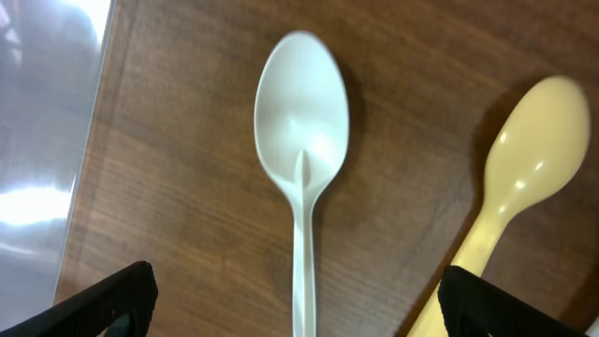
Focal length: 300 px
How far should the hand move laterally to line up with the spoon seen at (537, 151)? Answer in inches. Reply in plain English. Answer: 3.6 in to the right, roughly.
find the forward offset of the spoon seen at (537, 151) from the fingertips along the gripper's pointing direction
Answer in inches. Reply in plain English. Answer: Around 1.3 in forward.
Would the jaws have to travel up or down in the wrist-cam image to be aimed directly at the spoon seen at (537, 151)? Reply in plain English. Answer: Up, in the camera frame.
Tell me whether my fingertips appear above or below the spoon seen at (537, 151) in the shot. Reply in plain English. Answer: In the shot, the fingertips are below the spoon seen at (537, 151).
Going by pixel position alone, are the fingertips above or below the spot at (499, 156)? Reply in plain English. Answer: The fingertips appear below the spot at (499, 156) in the shot.
